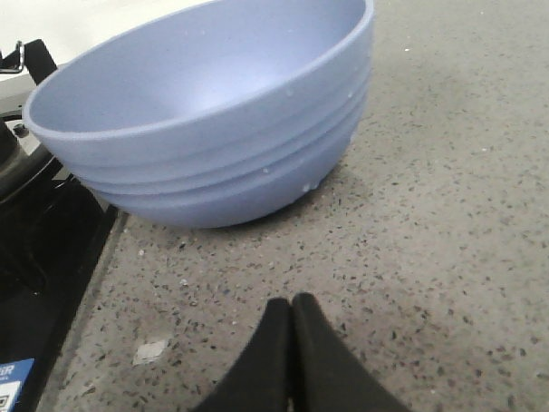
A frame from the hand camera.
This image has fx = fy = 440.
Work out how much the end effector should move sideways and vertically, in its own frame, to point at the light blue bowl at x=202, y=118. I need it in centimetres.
Left: 2.7 centimetres and up: 5.0 centimetres
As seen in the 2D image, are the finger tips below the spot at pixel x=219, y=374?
No
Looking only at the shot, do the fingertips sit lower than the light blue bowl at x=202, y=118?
Yes
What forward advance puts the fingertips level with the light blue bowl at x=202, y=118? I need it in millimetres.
33 millimetres
